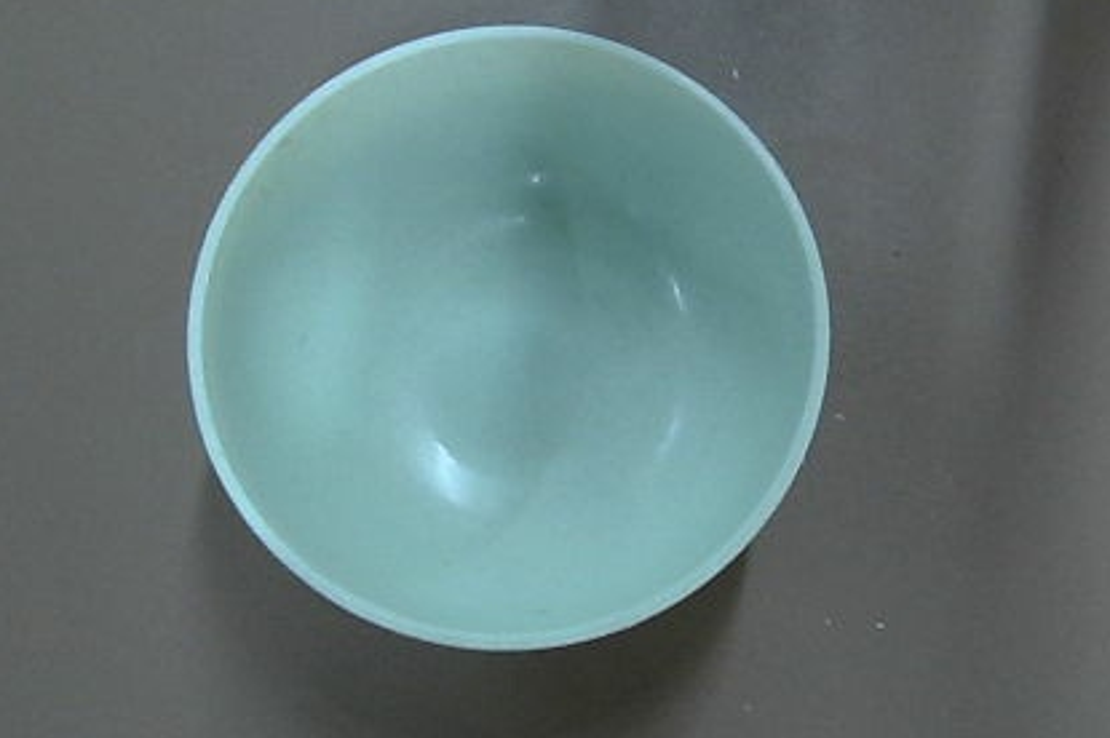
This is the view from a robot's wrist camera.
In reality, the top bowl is 134 mm wide.
